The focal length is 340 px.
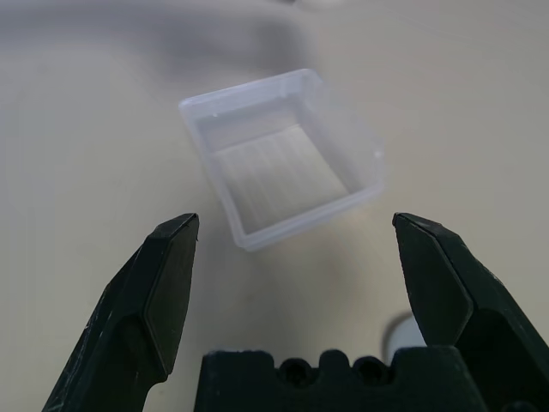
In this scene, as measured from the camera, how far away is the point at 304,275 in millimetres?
201

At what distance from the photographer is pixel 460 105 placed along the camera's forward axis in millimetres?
296

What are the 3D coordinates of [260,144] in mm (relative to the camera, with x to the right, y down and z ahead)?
(-7, -47, 264)

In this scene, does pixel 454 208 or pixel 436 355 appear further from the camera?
pixel 454 208

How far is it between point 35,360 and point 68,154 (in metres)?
0.15

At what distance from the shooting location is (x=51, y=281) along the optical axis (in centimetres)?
19.6

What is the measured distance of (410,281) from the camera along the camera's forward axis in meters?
0.11

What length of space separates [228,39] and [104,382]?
361 millimetres

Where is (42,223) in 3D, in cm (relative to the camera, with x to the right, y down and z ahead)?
(-14.9, 1.2, 22.0)

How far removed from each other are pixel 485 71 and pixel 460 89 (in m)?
0.05

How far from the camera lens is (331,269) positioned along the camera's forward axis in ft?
0.67

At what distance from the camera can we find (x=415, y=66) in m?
0.33

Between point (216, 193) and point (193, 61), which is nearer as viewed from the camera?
point (216, 193)

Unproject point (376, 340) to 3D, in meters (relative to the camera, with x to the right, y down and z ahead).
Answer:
(0.057, 0.072, 0.179)

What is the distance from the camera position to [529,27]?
1.241 ft

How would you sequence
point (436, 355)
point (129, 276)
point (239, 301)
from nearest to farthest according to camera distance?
point (436, 355), point (129, 276), point (239, 301)

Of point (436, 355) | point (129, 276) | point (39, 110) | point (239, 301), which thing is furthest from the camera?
point (39, 110)

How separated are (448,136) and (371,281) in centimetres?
15.1

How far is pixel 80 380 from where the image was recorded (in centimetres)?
6.2

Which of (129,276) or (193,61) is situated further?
(193,61)

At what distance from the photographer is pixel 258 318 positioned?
18.5cm

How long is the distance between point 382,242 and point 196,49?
0.27 m

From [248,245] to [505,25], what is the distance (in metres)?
0.40
